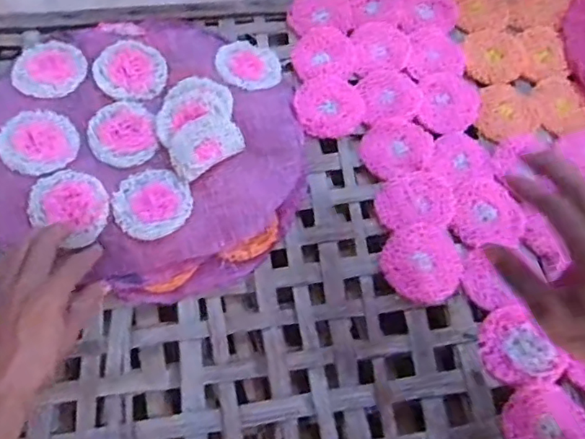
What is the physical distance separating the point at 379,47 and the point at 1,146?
1.444 ft

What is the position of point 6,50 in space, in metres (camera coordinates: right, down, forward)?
(-0.341, -0.201, 0.647)

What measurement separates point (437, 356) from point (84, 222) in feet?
1.19

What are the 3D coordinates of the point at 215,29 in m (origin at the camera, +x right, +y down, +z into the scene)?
(-0.095, -0.232, 0.674)

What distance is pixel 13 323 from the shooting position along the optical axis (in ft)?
1.45

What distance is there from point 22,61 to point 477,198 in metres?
0.53

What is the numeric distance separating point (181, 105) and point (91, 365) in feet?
0.93

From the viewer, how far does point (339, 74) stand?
651 millimetres

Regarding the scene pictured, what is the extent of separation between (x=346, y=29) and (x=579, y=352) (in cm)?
45.4

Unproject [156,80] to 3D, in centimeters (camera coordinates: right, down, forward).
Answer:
(-15.4, -15.7, 61.8)

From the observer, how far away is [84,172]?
1.832 ft

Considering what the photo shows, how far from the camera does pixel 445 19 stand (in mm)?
690

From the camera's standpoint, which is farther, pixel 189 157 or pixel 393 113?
pixel 393 113

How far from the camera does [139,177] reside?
561 mm

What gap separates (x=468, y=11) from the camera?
2.297 ft

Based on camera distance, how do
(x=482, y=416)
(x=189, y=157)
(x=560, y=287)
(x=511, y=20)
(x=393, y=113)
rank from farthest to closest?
(x=511, y=20) → (x=393, y=113) → (x=189, y=157) → (x=482, y=416) → (x=560, y=287)

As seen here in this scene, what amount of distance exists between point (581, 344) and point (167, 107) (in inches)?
17.58

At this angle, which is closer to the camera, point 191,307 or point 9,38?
point 191,307

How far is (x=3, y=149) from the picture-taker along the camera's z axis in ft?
1.83

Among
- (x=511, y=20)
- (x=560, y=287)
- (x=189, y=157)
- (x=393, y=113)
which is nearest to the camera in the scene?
(x=560, y=287)

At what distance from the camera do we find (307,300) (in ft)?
1.76

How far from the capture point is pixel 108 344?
1.669 ft

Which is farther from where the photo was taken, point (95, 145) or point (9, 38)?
point (9, 38)
